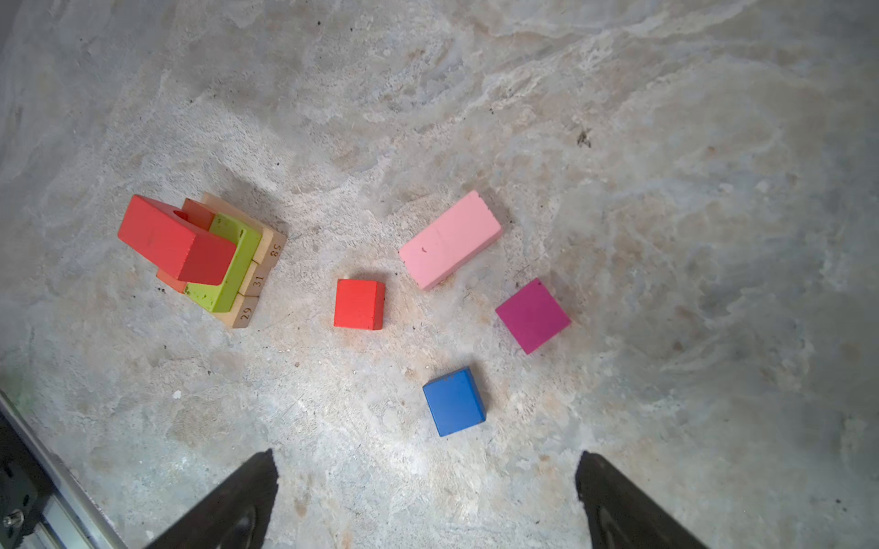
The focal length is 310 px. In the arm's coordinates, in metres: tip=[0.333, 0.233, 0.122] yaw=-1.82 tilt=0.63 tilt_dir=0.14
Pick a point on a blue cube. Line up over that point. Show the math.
Blue cube: pixel (454, 402)
Where the gripper would land: (460, 406)
Offset right in the picture ~ -0.003 m
Offset up in the picture ~ 0.001 m
Picture right, in the arm's axes = (cos(yaw), sin(yaw)) = (cos(-1.82), sin(-1.82)) = (-0.247, -0.969)
Picture up, in the arm's axes = (-sin(yaw), cos(yaw)) = (0.969, -0.247)
Move = offset right * picture right + offset up * picture up = -0.003 * (-0.247, -0.969) + 0.001 * (0.969, -0.247) = (0.002, 0.003) m
Target = tip + move = (0.333, 0.233) + (0.002, 0.003) = (0.335, 0.236) m
Length of the move = sqrt(0.002**2 + 0.003**2) = 0.004 m
Lined up before the move (within 0.02 m)? 0.004 < 0.02, so yes
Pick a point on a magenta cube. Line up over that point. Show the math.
Magenta cube: pixel (533, 314)
Where the gripper would land: (460, 406)
Offset right in the picture ~ 0.042 m
Offset up in the picture ~ 0.049 m
Picture right, in the arm's axes = (cos(yaw), sin(yaw)) = (cos(-1.82), sin(-1.82)) = (-0.247, -0.969)
Picture up, in the arm's axes = (-sin(yaw), cos(yaw)) = (0.969, -0.247)
Move = offset right * picture right + offset up * picture up = 0.042 * (-0.247, -0.969) + 0.049 * (0.969, -0.247) = (0.037, -0.053) m
Target = tip + move = (0.333, 0.233) + (0.037, -0.053) = (0.370, 0.180) m
Length of the move = sqrt(0.037**2 + (-0.053)**2) = 0.065 m
Lined up before the move (within 0.02 m)? 0.065 >= 0.02, so no
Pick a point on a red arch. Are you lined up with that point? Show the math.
Red arch: pixel (166, 238)
Where the gripper would land: (460, 406)
Offset right in the picture ~ -0.169 m
Offset up in the picture ~ 0.093 m
Picture right, in the arm's axes = (cos(yaw), sin(yaw)) = (cos(-1.82), sin(-1.82)) = (-0.247, -0.969)
Picture up, in the arm's axes = (-sin(yaw), cos(yaw)) = (0.969, -0.247)
Move = offset right * picture right + offset up * picture up = -0.169 * (-0.247, -0.969) + 0.093 * (0.969, -0.247) = (0.132, 0.141) m
Target = tip + move = (0.333, 0.233) + (0.132, 0.141) = (0.465, 0.374) m
Length of the move = sqrt(0.132**2 + 0.141**2) = 0.193 m
Lined up (within 0.02 m)? 0.193 >= 0.02, so no
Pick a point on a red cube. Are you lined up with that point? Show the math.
Red cube: pixel (359, 304)
Where the gripper would land: (460, 406)
Offset right in the picture ~ -0.065 m
Offset up in the picture ~ 0.056 m
Picture right, in the arm's axes = (cos(yaw), sin(yaw)) = (cos(-1.82), sin(-1.82)) = (-0.247, -0.969)
Picture up, in the arm's axes = (-sin(yaw), cos(yaw)) = (0.969, -0.247)
Move = offset right * picture right + offset up * picture up = -0.065 * (-0.247, -0.969) + 0.056 * (0.969, -0.247) = (0.070, 0.049) m
Target = tip + move = (0.333, 0.233) + (0.070, 0.049) = (0.403, 0.282) m
Length of the move = sqrt(0.070**2 + 0.049**2) = 0.085 m
Lined up (within 0.02 m)? 0.085 >= 0.02, so no
